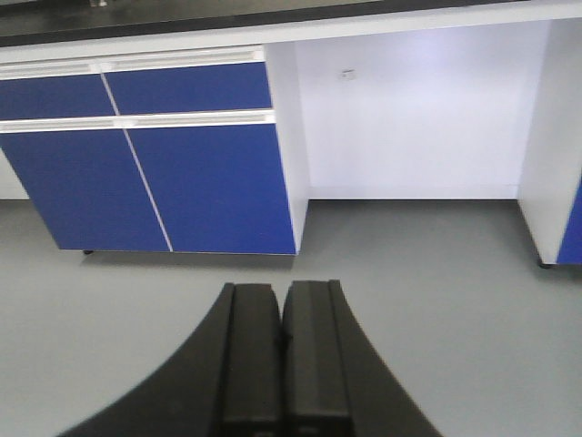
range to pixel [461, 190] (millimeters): 1441
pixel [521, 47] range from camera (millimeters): 1151
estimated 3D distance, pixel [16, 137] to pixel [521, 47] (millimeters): 1337
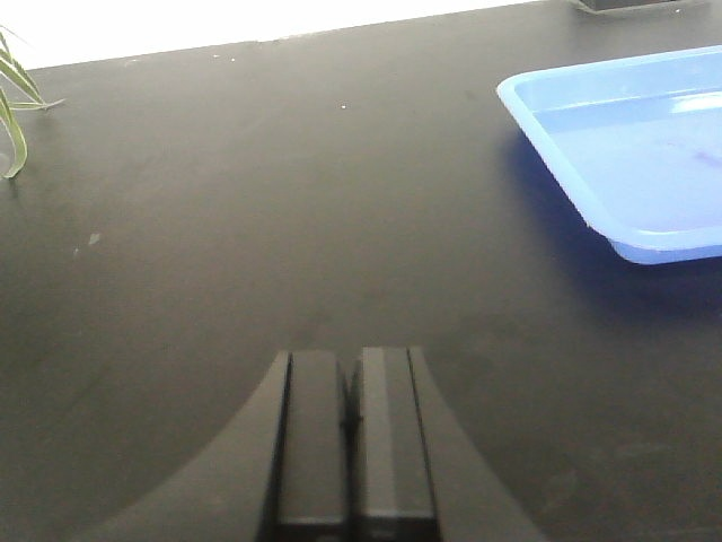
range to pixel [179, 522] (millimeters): 64
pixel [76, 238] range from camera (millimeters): 411
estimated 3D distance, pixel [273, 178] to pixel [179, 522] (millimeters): 396
